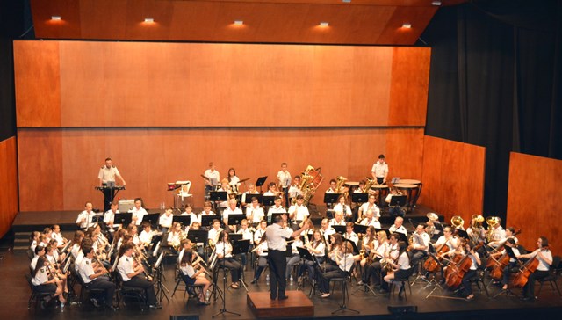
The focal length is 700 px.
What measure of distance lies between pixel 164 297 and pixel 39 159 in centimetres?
714

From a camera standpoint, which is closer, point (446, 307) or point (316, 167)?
point (446, 307)

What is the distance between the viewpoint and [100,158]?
61.6ft

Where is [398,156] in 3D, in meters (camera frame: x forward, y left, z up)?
(20.48, -3.43, 0.12)

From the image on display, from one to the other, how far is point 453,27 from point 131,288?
11.5 metres

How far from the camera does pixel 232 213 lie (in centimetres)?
1605

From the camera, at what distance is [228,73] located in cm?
1922

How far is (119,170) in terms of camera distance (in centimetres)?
1898

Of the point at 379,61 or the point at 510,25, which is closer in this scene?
the point at 510,25

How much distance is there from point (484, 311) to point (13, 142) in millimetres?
12126

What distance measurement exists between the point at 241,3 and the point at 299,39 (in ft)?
7.54

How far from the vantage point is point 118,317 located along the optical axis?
39.7 feet

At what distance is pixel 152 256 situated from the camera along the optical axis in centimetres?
1342

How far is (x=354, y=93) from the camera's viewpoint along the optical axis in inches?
787

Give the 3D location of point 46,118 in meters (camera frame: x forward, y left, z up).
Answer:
(18.22, 6.11, 1.08)

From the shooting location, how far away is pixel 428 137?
20109 millimetres

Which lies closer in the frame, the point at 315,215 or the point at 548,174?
the point at 548,174

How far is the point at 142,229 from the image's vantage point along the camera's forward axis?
14.6 meters

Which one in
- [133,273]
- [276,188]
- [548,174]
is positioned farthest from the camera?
[276,188]

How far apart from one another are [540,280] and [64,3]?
12.7m

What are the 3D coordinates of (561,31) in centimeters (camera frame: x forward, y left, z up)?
(1470, -589, 270)

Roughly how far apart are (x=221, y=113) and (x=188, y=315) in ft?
27.8

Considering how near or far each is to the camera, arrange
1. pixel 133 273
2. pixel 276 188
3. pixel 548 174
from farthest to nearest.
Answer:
pixel 276 188 → pixel 548 174 → pixel 133 273
